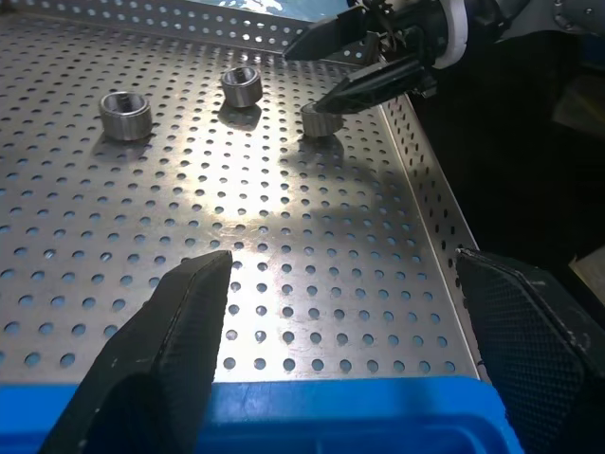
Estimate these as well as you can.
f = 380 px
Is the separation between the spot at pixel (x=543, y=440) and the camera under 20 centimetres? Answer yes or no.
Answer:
Yes
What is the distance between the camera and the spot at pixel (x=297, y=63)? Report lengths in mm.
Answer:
438 millimetres
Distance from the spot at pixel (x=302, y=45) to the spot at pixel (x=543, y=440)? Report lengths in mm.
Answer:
344 millimetres
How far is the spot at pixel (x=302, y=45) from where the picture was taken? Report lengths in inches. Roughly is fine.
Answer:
13 inches
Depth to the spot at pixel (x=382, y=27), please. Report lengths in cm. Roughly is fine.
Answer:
30 centimetres
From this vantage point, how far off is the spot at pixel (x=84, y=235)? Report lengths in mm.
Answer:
225 millimetres
